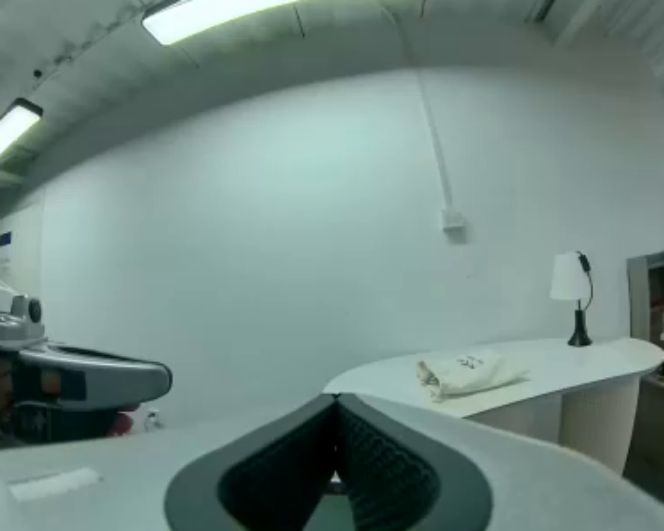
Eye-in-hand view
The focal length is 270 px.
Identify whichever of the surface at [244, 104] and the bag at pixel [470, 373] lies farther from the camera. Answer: surface at [244, 104]
